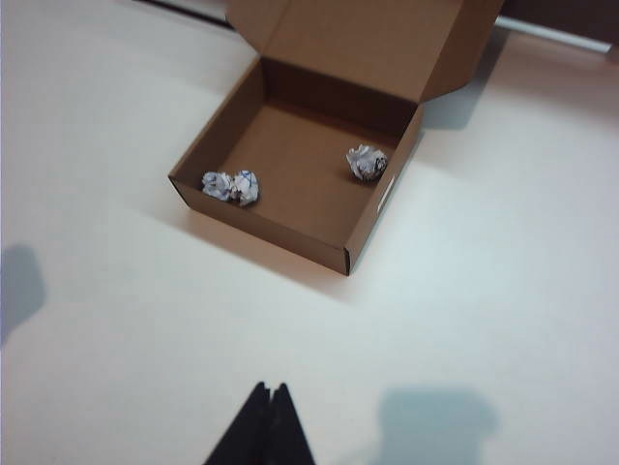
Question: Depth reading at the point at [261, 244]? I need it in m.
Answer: about 0.474 m

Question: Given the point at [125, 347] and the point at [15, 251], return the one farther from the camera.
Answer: the point at [15, 251]

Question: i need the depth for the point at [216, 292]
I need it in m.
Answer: about 0.455 m

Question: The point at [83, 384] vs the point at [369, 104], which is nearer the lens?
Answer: the point at [83, 384]

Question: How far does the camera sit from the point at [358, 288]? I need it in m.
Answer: about 0.441 m

